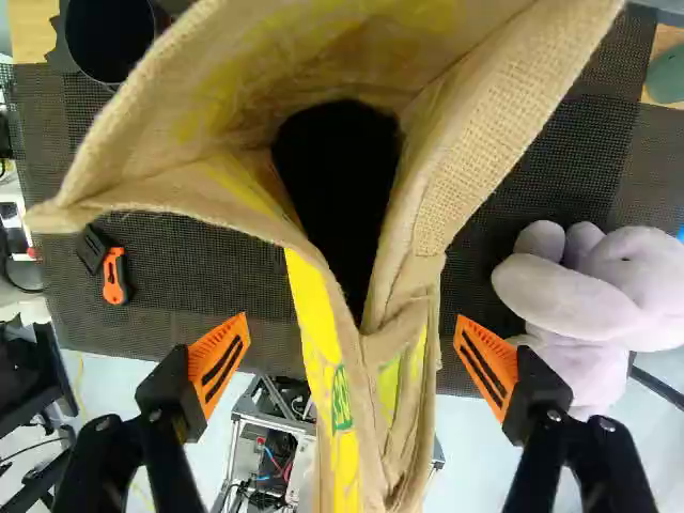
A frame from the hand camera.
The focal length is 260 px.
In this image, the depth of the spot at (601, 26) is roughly 0.094 meters.
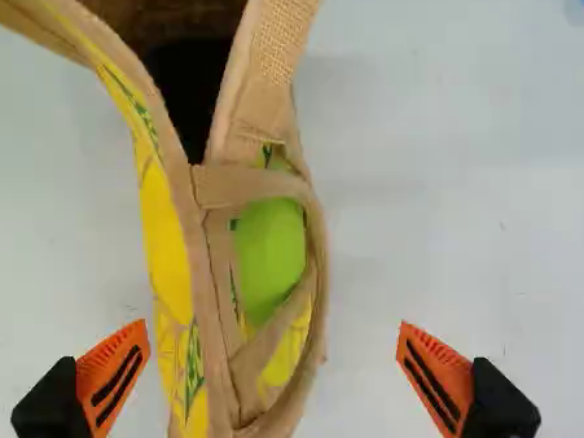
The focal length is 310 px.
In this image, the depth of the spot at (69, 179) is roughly 0.399 meters.
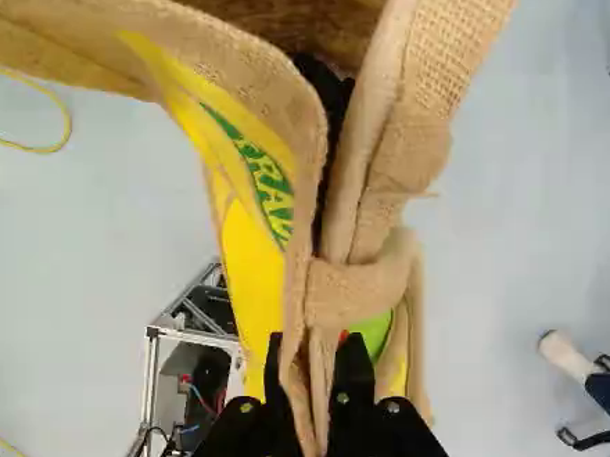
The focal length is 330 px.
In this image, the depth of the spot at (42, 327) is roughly 1.257 meters.
